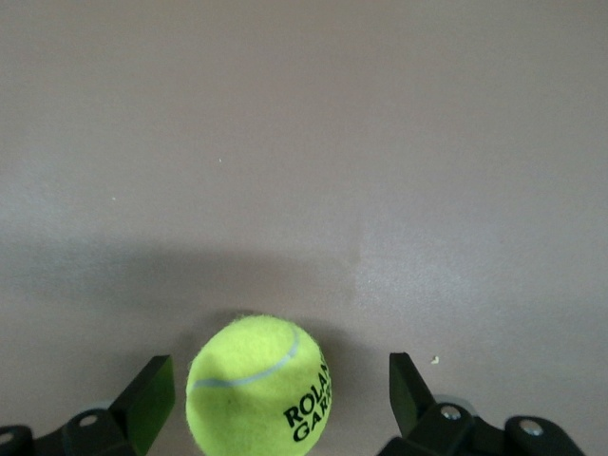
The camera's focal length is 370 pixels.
Q: the move, not forward, that aims the claw at the tennis ball?
A: Left 8mm, down 3mm
